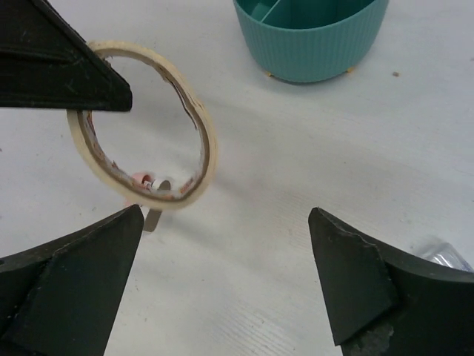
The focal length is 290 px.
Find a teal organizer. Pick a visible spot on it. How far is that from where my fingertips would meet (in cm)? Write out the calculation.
Where the fingertips would meet: pixel (224, 214), depth ≈ 14.9 cm
Teal organizer: pixel (305, 41), depth ≈ 24.8 cm
Forward = object depth - fingertip depth = 24.8 - 14.9 = 9.9 cm
Right of the fingertips ≈ 6.5 cm
Down from the fingertips ≈ -13.8 cm
Total distance = sqrt(forward^2 + right^2 + down^2) = sqrt(9.9^2 + 6.5^2 + (-13.8)^2) = 18.2 cm
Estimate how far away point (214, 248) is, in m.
0.300
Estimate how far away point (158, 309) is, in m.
0.296
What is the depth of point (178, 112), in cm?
36.0
